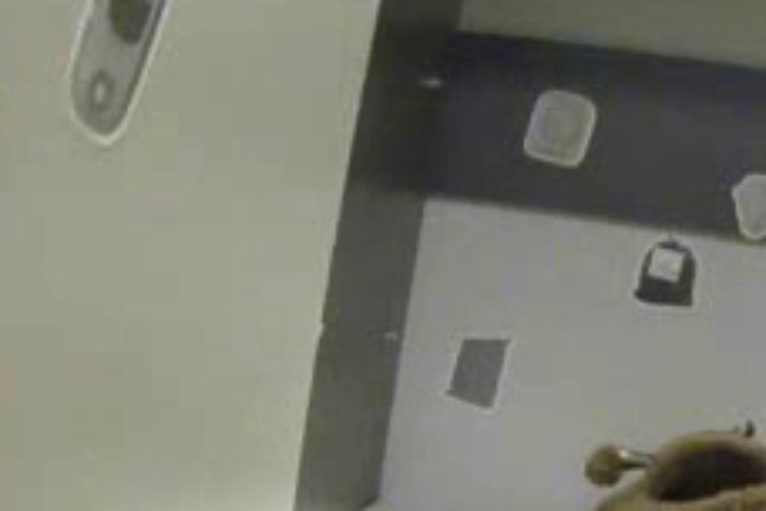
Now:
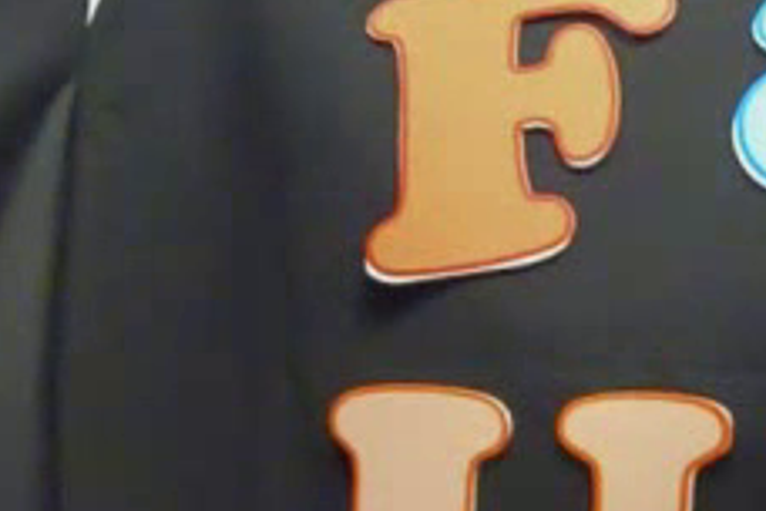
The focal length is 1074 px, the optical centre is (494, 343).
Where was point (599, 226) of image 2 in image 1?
out of view
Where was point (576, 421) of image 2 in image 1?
hidden
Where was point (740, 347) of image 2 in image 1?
hidden
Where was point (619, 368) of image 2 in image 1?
hidden
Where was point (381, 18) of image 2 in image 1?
out of view
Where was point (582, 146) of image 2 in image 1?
out of view
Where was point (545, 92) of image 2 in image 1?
out of view
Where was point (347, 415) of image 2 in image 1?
out of view
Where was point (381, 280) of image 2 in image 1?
out of view
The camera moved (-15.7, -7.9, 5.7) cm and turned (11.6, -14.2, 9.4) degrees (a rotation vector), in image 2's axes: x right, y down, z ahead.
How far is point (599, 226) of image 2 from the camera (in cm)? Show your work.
In image 1: out of view, so can't triangulate
Estimated depth ~ 91.4 cm
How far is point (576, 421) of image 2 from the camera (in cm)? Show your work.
In image 1: hidden, so can't triangulate
Estimated depth ~ 89.8 cm
